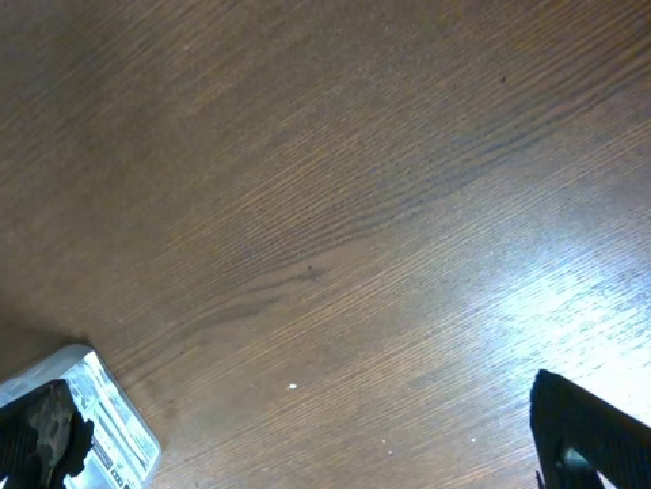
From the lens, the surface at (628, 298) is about 30.3 centimeters away.
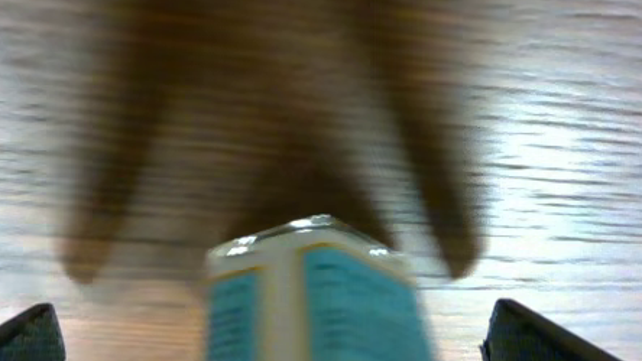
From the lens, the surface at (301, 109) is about 7.4 centimeters away.
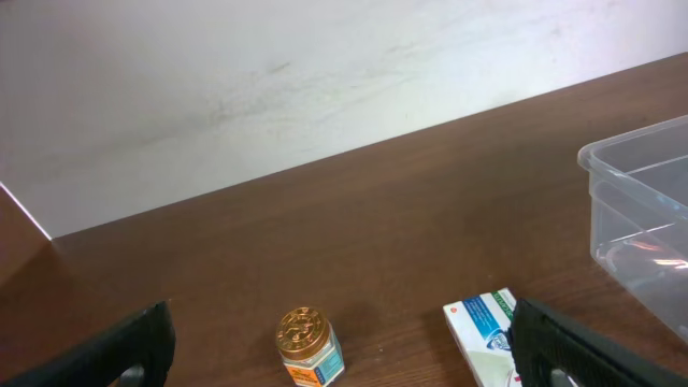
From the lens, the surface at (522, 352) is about 8.8 centimeters away.
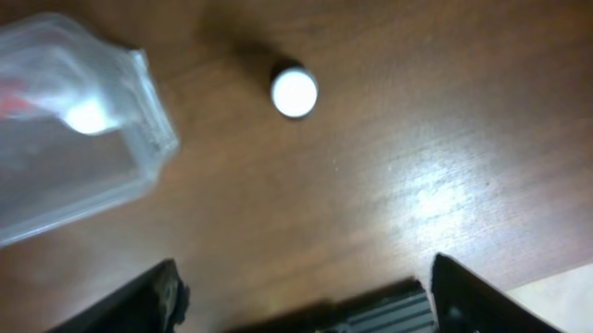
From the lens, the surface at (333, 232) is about 34.9 centimeters away.
